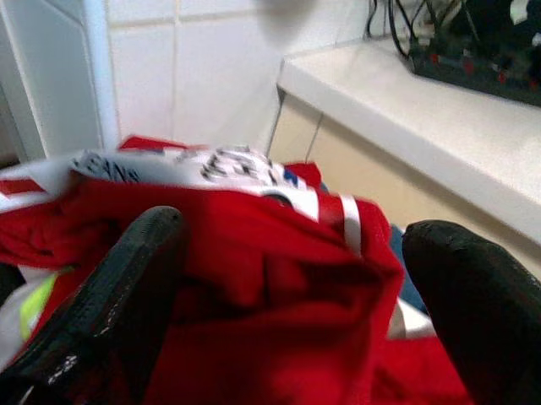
How much farther away does point x=199, y=76 sit than point x=38, y=295? In centimetres, please.
Point x=199, y=76 sits 13.5 cm further back.
Quick one: depth of the red garment seen at x=279, y=287? In centimetres, please.
Its depth is about 15.8 cm.
Tell me the distance from the viewpoint to point x=123, y=70. In centimetres, please.
24.4 cm or so.
By what amount is point x=254, y=70 deeper than point x=163, y=219? In centimetres, please.
I'd say 26.9 cm.
Estimate how far from the lens point x=24, y=194 is. In centimetres, please.
It's about 16.0 cm away.
Give me the range from the camera to point x=309, y=127. In centimetres, please.
Somewhere near 43.1 cm.
Estimate the real-world distance between the red garment seen at x=279, y=287 and point x=24, y=194. In centimetres, please.
approx 12.7 cm
